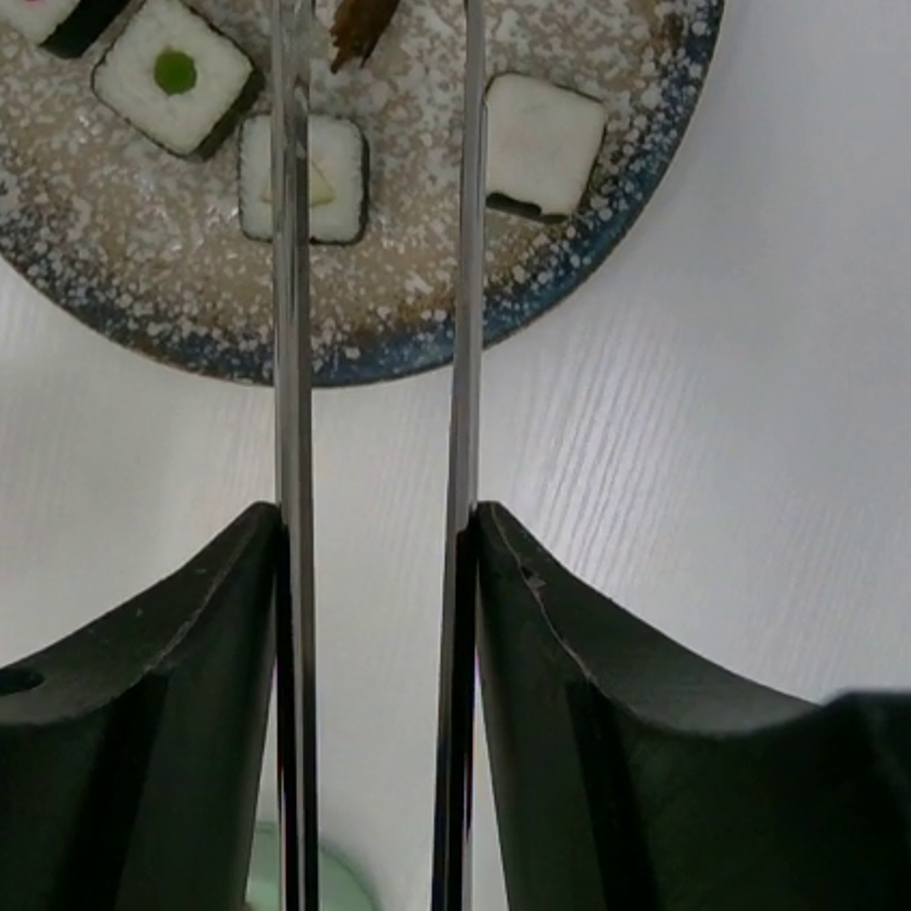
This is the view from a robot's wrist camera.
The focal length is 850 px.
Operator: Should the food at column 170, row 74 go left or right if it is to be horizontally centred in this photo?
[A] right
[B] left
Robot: [A] right
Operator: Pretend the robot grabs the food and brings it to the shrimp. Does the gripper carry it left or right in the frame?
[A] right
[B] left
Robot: [A] right
